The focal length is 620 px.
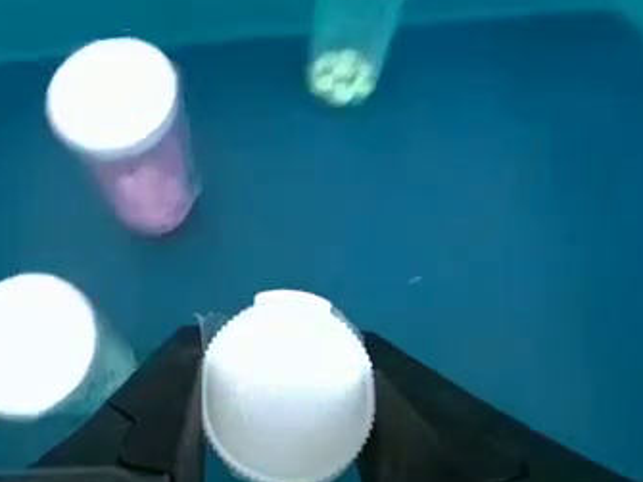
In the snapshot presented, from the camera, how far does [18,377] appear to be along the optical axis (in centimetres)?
10.2

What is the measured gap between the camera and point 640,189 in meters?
0.207

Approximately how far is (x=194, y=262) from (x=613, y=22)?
16.3cm

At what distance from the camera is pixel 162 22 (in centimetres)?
19.6

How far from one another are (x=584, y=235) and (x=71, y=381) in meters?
0.157

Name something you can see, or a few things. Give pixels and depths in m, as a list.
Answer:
- bottle (285, 390): 0.088 m

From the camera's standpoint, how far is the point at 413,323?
18.3 centimetres

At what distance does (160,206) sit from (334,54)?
69 millimetres

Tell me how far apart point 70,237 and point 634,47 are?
195mm

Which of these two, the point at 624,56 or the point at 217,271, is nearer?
the point at 217,271

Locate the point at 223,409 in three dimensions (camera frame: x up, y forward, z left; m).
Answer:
(-0.024, 0.087, 0.014)

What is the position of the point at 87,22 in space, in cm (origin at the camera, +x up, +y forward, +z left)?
(6.9, 18.9, 7.4)

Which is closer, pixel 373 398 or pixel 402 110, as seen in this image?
pixel 373 398

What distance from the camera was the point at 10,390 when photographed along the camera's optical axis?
0.101 metres

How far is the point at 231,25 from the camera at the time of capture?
0.673 ft

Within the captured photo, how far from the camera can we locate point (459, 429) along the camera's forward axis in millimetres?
73

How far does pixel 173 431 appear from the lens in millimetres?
70

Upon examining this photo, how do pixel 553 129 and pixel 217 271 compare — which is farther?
pixel 553 129
